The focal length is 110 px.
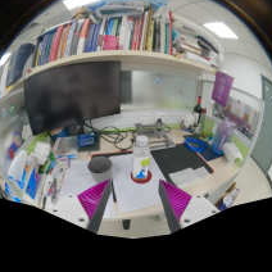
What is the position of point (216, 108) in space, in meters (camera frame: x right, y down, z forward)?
(0.652, -0.224, 0.714)

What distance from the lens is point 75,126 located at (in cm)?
77.1

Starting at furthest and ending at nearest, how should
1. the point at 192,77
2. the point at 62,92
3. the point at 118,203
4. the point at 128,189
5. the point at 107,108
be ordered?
the point at 192,77
the point at 107,108
the point at 62,92
the point at 128,189
the point at 118,203

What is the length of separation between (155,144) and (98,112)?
1.470 ft

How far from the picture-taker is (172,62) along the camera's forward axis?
546 mm

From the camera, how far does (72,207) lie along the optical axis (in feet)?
0.23

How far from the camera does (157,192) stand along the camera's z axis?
432 millimetres

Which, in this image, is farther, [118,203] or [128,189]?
[128,189]

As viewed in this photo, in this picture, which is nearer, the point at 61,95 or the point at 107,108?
the point at 61,95

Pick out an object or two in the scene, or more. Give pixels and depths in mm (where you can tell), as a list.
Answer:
- small clear water bottle [144, 158]
- gray cup [100, 162]: 457 mm
- purple box [221, 88]
- cluttered white desk [137, 200]: 400 mm
- round red coaster [141, 181]: 483 mm
- black notebook [183, 159]: 626 mm

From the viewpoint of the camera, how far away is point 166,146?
73.3cm

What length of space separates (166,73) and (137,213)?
935mm

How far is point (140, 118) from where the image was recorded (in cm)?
90.8

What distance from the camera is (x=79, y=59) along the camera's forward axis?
1.331 ft

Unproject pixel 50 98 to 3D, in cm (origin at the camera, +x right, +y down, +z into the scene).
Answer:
(-49.2, -22.0, 47.6)

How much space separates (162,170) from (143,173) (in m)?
0.14

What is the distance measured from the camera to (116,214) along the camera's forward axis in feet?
1.13

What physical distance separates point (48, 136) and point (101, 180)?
23.73 inches
